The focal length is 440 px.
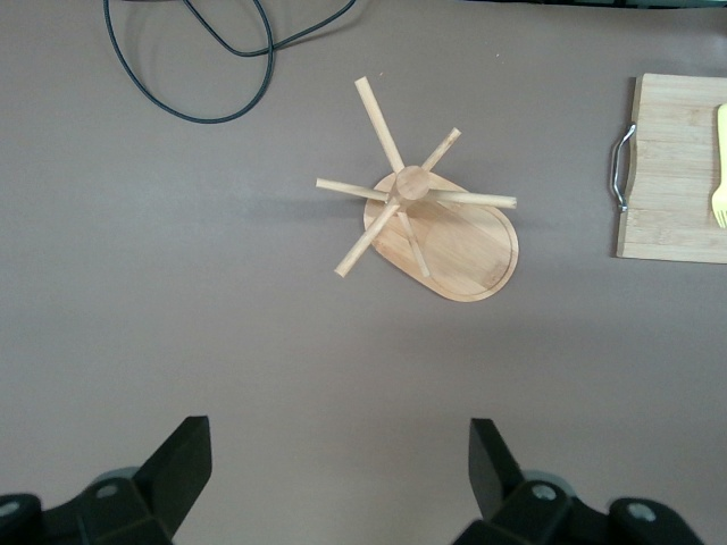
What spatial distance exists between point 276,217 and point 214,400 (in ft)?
0.895

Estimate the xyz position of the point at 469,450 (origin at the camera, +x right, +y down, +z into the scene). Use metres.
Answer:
(0.035, 0.058, 0.148)

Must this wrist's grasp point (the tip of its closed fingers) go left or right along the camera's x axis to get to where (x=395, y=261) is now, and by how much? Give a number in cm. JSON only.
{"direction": "right", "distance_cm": 4.9}

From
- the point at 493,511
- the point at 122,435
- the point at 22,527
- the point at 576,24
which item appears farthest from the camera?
the point at 122,435

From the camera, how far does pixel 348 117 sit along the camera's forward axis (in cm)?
58.4

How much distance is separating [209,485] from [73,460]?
0.199 meters

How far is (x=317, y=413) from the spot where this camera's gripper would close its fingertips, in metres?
0.480

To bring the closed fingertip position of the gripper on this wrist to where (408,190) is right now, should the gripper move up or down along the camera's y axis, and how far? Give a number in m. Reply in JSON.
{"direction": "up", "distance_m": 0.123}

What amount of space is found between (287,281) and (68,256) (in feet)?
0.999

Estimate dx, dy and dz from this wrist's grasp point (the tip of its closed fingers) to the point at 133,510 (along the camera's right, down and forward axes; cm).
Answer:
(-4.1, -1.1, -6.9)

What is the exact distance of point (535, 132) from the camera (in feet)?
1.919

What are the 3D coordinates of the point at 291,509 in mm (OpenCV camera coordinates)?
(-110, 337, 636)

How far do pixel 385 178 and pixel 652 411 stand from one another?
50.1cm

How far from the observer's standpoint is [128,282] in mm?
605

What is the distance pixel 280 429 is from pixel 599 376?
1.501 ft

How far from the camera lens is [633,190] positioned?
57.8 centimetres

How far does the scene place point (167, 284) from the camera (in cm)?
60.5

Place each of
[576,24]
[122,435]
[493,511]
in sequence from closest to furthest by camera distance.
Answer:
1. [493,511]
2. [576,24]
3. [122,435]

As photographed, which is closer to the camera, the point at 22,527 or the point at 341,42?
the point at 22,527

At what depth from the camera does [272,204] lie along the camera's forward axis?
59.5 centimetres

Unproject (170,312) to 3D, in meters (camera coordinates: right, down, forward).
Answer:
(-0.272, 0.049, 0.609)

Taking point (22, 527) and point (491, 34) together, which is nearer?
point (22, 527)

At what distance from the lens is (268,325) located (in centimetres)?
61.1

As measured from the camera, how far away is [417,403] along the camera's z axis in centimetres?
62.1

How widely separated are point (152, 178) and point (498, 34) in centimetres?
49.8

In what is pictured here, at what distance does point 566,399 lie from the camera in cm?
61.9

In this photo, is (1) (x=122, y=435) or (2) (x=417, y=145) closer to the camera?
(2) (x=417, y=145)
